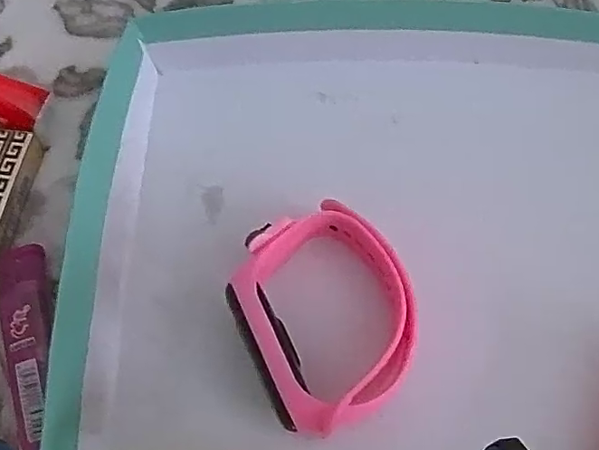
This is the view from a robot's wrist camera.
Suppose two copies of the purple lighter slid sideways at the same speed in opposite directions. Which way, left or right, is the one that exits the photo first going?
(A) right
(B) left
Answer:
(B) left
To swap the places of the pink wristband and the purple lighter, which way in the image must the pink wristband move, left or right?
(A) right
(B) left
Answer:
(B) left
